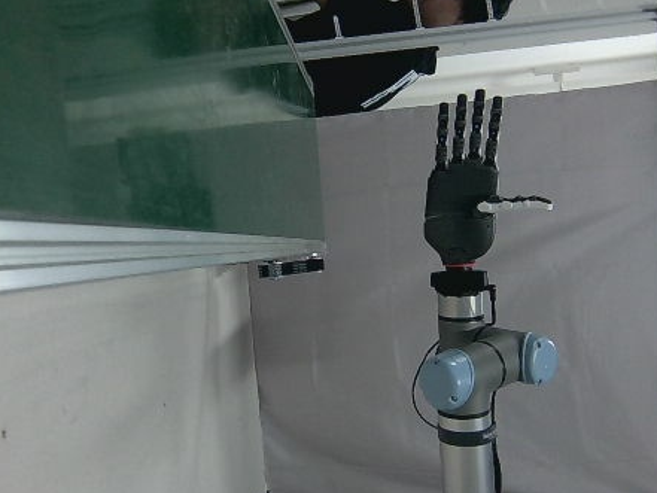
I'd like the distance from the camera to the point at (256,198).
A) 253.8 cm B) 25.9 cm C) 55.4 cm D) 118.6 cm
C) 55.4 cm
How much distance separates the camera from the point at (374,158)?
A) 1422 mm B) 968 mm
A) 1422 mm
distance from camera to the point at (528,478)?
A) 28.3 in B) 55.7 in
B) 55.7 in
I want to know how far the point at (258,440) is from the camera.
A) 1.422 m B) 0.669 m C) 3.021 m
A) 1.422 m
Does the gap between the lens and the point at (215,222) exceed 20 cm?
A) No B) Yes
B) Yes
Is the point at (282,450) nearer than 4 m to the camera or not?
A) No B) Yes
B) Yes
